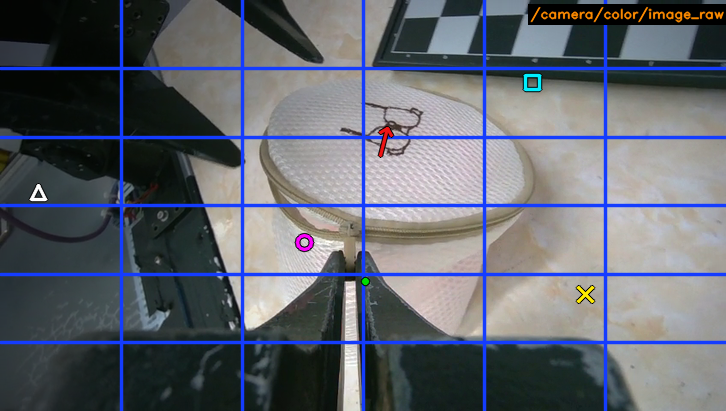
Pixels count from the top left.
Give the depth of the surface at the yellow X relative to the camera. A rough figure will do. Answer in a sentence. The z-distance from the camera to the surface at the yellow X is 24cm.
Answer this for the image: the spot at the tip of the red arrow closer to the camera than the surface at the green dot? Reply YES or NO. NO
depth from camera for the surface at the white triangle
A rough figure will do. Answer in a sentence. Measured from the camera, the surface at the white triangle is 64cm away.
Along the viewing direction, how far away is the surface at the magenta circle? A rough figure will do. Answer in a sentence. The camera is separated from the surface at the magenta circle by 17cm.
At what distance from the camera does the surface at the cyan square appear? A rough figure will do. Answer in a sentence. Along the camera's viewing axis, the surface at the cyan square is 29cm out.
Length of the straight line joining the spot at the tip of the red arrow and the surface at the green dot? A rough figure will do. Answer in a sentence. The spot at the tip of the red arrow and the surface at the green dot are 12cm apart.
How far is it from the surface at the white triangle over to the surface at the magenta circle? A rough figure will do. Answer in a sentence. Between the surface at the white triangle and the surface at the magenta circle, the distance is 72cm.
